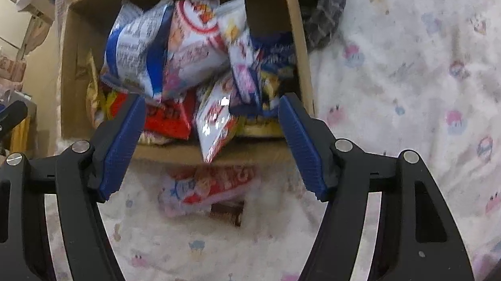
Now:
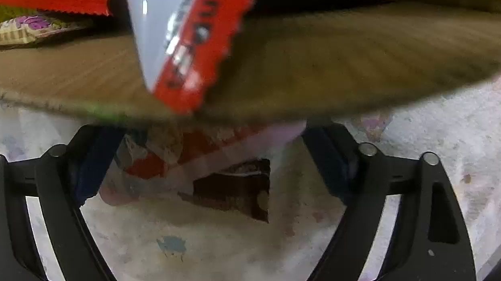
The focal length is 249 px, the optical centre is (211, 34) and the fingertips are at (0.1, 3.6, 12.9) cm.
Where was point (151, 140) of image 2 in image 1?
[197, 188]
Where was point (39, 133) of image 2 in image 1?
[129, 187]
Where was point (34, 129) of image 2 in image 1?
[127, 185]
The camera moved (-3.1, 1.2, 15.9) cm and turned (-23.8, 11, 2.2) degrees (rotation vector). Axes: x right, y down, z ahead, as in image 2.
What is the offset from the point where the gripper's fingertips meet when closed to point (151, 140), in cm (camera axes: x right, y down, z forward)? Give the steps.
Same point in image 1: (197, 188)
Lens distortion: too large to triangulate
Depth by eye ≈ 10.3 cm
Right of the camera ≈ -2.7 cm
Down from the camera ≈ 4.8 cm
From the fingertips = (right, down, depth) - fingertips = (-2.7, 4.8, 10.3) - (0.1, 3.6, 12.9) = (-2.8, 1.2, -2.6) cm
Would closing now pinch that exact spot? maybe
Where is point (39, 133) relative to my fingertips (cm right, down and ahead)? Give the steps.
Same point in image 1: (129, 187)
Lens distortion: too large to triangulate
Depth by eye ≈ 13.7 cm
Right of the camera ≈ -12.4 cm
Down from the camera ≈ 7.2 cm
From the fingertips = (right, down, depth) - fingertips = (-12.4, 7.2, 13.7) - (0.1, 3.6, 12.9) = (-12.5, 3.6, 0.8) cm
Would closing now pinch that exact spot? no
